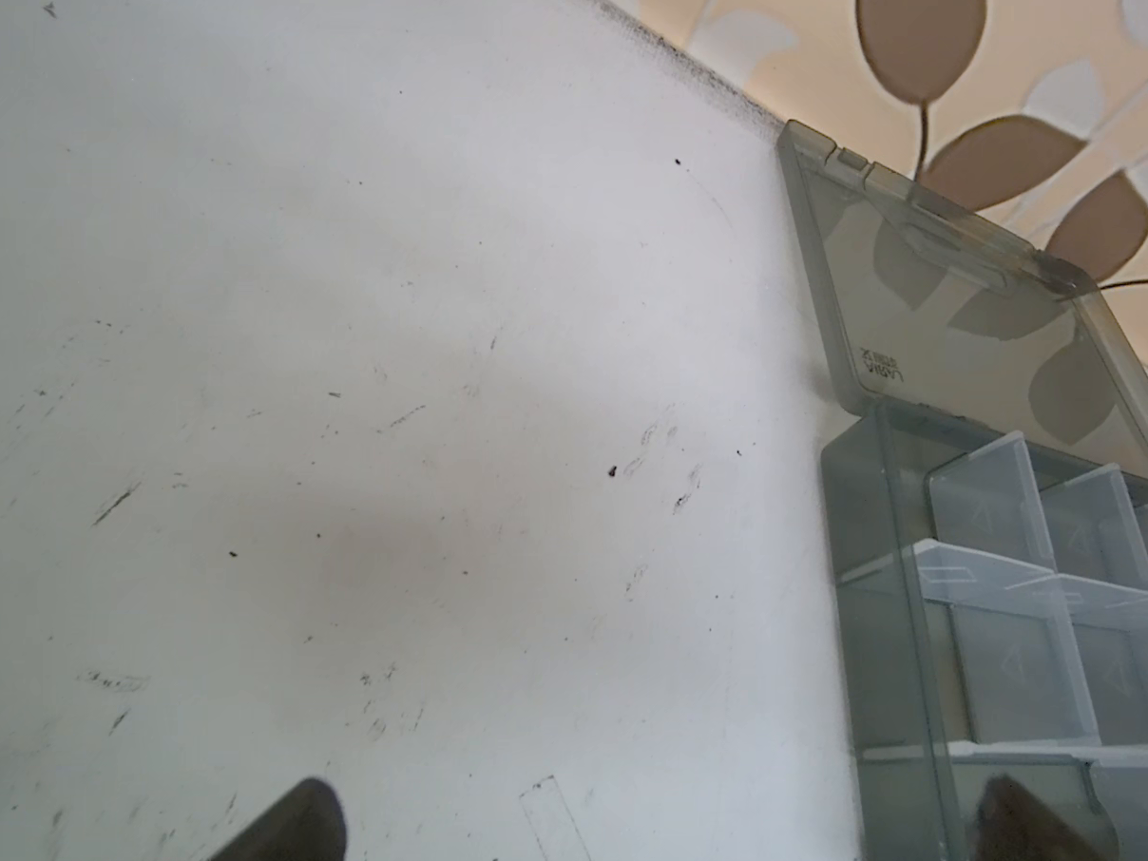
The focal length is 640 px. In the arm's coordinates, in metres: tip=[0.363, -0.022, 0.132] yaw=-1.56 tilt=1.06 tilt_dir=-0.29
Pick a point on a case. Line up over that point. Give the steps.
Case: at (889, 674)
Going straight down, the gripper lands at: (471, 827)
Offset right in the image ~ 0.143 m
Offset up in the image ~ 0.047 m
Image right, in the arm's axes = (cos(yaw), sin(yaw)) = (cos(-1.56), sin(-1.56)) = (0.011, -1.000)
Image up, in the arm's axes = (-sin(yaw), cos(yaw)) = (1.000, 0.011)
Move = offset right * image right + offset up * image up = 0.143 * (0.011, -1.000) + 0.047 * (1.000, 0.011) = (0.049, -0.142) m
Goal = tip + move = (0.363, -0.022) + (0.049, -0.142) = (0.412, -0.164) m
Length of the move = sqrt(0.049**2 + (-0.142)**2) = 0.150 m
Lined up already (within 0.02 m)? 0.150 >= 0.02, so no
